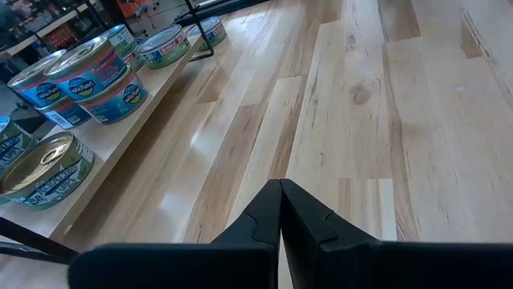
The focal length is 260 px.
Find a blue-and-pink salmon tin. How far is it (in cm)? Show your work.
Position in the image: (90, 67)
Endpoints: (61, 88), (115, 51)
Span in pixels = √((115 − 61)² + (88 − 51)²) = 65 px
True span ≈ 7.5 cm
Distance from the camera = focal length × true span ÷ span in pixels = 260 × 7.5 ÷ 65 = 30.0 cm
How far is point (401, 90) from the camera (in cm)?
26.0
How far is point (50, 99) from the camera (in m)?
0.35
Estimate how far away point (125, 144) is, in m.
0.31
